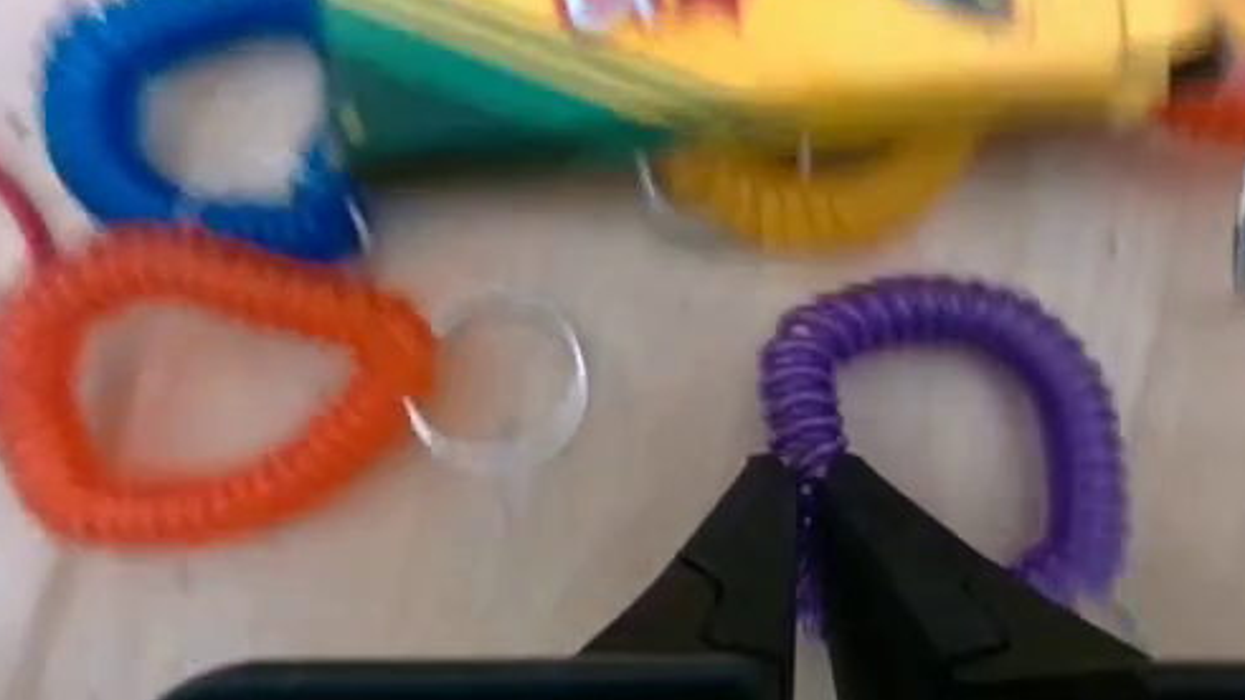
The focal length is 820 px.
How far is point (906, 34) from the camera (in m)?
0.097
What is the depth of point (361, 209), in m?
0.116
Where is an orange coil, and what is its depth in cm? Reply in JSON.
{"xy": [97, 505], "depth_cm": 10.9}
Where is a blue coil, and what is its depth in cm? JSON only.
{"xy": [166, 24], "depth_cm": 11.6}
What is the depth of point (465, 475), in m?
0.116
